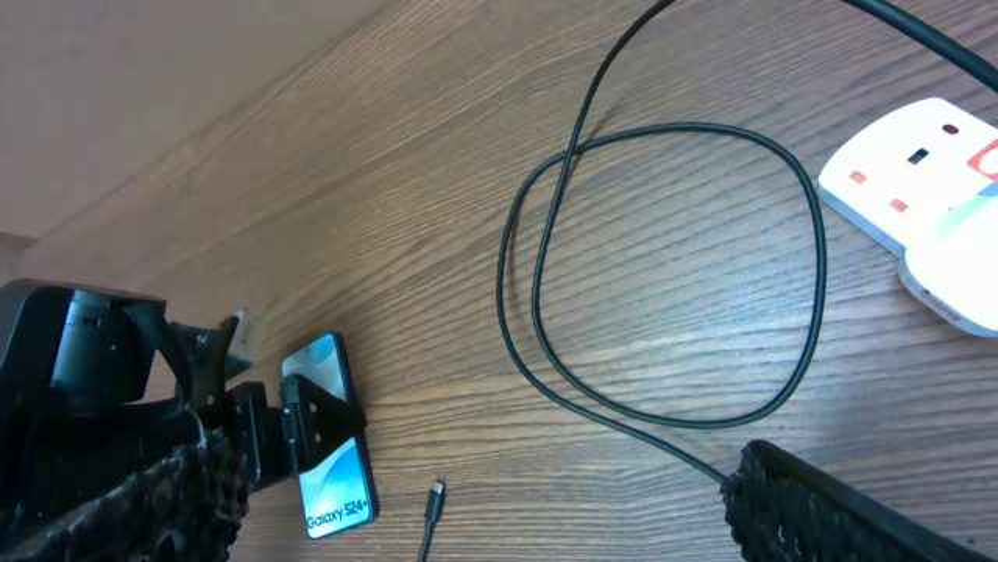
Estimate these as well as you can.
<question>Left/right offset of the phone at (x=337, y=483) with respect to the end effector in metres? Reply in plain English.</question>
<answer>0.127 m left, approximately.</answer>
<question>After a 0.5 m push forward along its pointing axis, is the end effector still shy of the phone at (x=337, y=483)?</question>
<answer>no</answer>
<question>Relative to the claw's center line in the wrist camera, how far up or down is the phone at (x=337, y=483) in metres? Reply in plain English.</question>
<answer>Estimate: 0.244 m down.</answer>
